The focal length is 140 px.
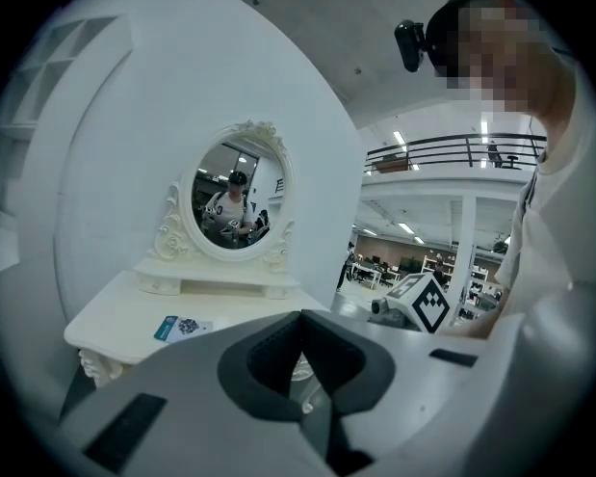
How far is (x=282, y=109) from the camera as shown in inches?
25.88

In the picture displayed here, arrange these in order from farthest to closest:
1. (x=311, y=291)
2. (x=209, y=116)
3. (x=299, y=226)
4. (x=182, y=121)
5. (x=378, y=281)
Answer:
(x=378, y=281)
(x=311, y=291)
(x=299, y=226)
(x=209, y=116)
(x=182, y=121)

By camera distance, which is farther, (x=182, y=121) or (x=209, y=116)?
(x=209, y=116)

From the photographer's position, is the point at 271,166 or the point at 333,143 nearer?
the point at 271,166

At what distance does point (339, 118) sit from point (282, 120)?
0.552m

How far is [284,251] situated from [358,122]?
499.7 centimetres

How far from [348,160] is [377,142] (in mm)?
4965

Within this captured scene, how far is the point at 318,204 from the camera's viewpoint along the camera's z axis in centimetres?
91.2

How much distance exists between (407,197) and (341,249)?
8.178ft

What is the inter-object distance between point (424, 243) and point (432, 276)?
6.336 meters

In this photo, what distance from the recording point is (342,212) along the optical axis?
1.065m

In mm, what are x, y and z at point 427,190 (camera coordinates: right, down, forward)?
(2283, -848, 1988)

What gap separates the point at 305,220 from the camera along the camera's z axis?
87.1 cm

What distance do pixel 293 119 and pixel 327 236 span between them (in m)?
0.782

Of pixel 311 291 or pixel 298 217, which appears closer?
pixel 298 217

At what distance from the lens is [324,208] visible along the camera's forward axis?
95.2cm

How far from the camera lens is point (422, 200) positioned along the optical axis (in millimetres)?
2412

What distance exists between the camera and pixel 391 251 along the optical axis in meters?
5.199

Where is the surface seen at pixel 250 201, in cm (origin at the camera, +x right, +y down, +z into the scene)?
(-23.5, -18.3, 69.7)

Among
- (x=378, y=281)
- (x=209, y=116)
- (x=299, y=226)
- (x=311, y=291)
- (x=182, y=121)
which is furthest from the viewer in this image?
(x=378, y=281)

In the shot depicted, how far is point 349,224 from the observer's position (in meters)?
1.145

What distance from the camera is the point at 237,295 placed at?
2.060 ft

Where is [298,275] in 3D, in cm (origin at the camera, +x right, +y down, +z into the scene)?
(0.6, 23.2, 90.6)
